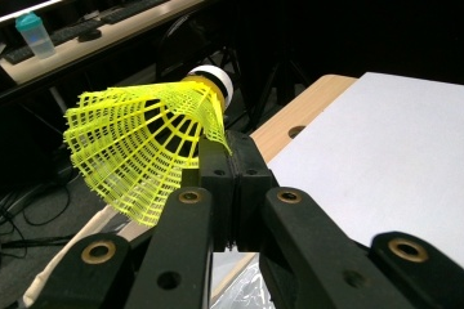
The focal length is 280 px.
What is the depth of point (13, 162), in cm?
138.3
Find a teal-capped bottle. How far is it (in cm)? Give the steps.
Pixel: (35, 34)
Opposite edges: (26, 40), (45, 31)
Apparent size = √((45 − 26)² + (40 − 31)²) = 21 px
True size ≈ 7.5 cm
Distance = focal length × true size / apparent size = 280 × 7.5 / 21 = 100.0 cm
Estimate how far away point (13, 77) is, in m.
0.991
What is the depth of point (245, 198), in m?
0.085
